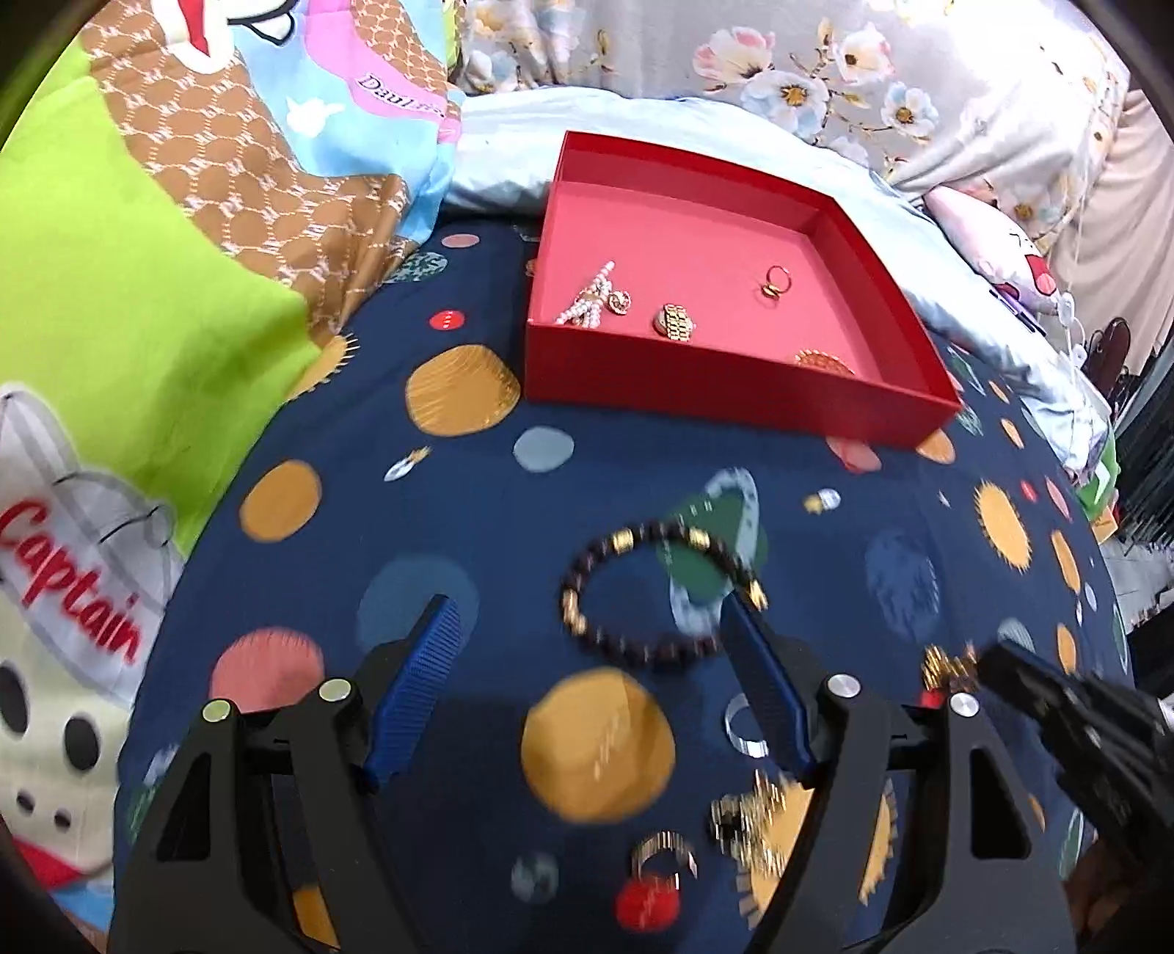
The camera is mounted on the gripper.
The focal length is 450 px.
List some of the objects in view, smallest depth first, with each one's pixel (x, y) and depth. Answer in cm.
- gold ring: [662, 841], 10.0 cm
- silver ring: [755, 749], 12.1 cm
- dark beaded bracelet: [621, 649], 13.7 cm
- white pearl jewelry: [585, 311], 22.4 cm
- gold ring: [813, 358], 25.0 cm
- red open box: [757, 300], 27.1 cm
- light blue blanket: [508, 148], 36.8 cm

